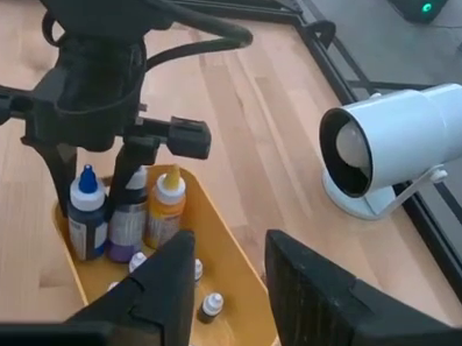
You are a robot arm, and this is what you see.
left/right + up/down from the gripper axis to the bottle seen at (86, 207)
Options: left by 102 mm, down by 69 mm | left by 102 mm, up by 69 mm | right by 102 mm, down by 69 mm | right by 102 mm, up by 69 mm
left by 102 mm, down by 69 mm
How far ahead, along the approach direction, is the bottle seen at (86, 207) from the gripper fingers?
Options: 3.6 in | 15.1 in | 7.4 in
7.4 in
